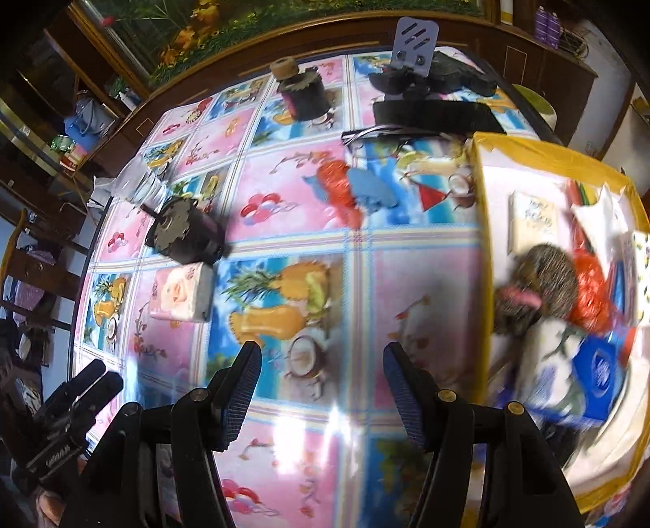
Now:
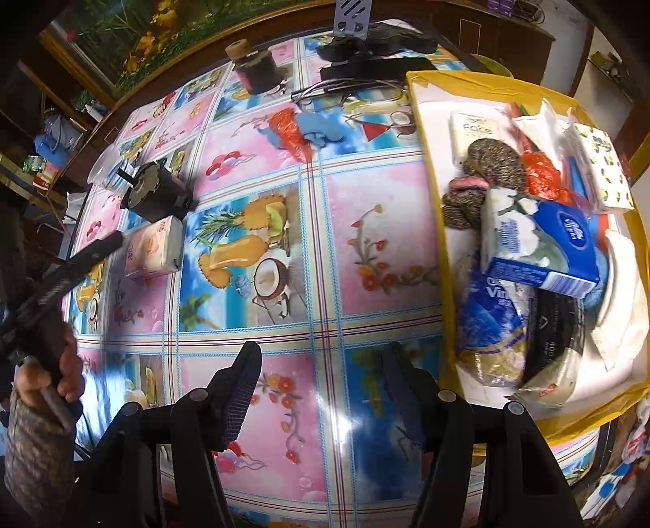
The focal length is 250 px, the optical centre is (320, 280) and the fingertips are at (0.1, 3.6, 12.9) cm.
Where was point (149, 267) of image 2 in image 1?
[175, 315]
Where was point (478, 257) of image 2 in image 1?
[512, 376]
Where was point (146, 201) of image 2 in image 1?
[174, 245]
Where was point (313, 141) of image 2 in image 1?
[363, 204]
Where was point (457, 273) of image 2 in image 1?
[490, 381]
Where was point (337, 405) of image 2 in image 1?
[355, 480]
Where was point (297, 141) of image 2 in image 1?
[346, 202]
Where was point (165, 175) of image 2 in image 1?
[196, 217]
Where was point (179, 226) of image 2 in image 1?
[209, 274]
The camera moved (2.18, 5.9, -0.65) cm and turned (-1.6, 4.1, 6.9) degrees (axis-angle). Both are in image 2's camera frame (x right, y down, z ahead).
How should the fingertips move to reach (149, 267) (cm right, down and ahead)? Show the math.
In image 1: (175, 315)
Lens distortion: too large to triangulate
Estimated depth: about 20.6 cm
Right of the camera: about -17.1 cm
Down from the camera: about -1.3 cm
Offset = (right, down, depth) - fingertips = (-17.1, -1.3, 20.6) - (0.1, 3.6, 12.9) = (-17.2, -4.9, 7.7) cm
Between the fingers? no
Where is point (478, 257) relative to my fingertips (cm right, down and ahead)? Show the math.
In image 1: (512, 376)
Lens distortion: too large to triangulate
Estimated depth: about 13.6 cm
Right of the camera: about 10.1 cm
Down from the camera: about -1.5 cm
Offset = (right, down, depth) - fingertips = (10.1, -1.5, 13.6) - (0.1, 3.6, 12.9) = (10.0, -5.1, 0.7) cm
Between the fingers? no
